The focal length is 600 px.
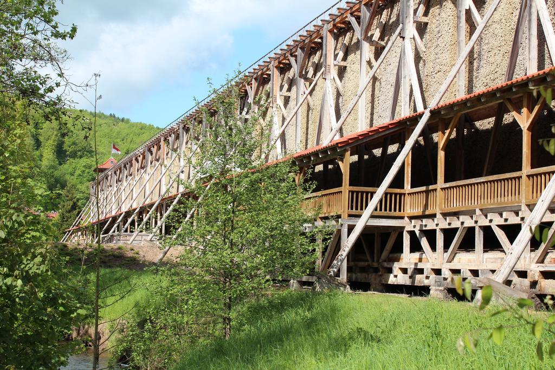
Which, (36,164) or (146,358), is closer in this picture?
(36,164)

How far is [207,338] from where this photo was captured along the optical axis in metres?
12.2

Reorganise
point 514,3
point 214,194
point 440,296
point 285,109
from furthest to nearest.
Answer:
point 285,109 → point 514,3 → point 440,296 → point 214,194

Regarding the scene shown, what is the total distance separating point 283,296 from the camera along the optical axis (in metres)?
14.0

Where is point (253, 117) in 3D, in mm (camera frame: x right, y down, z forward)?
(-507, -1446, 13000)

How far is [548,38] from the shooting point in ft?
49.3

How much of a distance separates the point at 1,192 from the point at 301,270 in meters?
6.55

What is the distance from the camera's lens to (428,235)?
820 inches

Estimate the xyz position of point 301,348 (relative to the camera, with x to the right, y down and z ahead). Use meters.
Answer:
(0.34, 2.37, 8.78)

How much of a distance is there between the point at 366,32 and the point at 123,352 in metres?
15.2

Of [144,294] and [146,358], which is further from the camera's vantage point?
[144,294]

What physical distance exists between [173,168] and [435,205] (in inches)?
1110

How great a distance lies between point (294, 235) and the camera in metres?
13.1

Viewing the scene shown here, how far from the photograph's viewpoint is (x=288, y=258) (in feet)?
42.4

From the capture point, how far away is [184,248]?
488 inches

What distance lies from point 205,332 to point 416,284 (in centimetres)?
678

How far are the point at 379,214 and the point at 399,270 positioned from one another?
2012mm

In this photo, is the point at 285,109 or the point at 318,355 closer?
the point at 318,355

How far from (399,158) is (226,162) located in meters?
5.98

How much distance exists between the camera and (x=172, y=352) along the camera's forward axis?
12617 millimetres

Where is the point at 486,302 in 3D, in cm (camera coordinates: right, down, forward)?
(81, 45, 233)

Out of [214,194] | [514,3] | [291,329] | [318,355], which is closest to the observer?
[318,355]

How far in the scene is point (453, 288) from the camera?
1588 cm
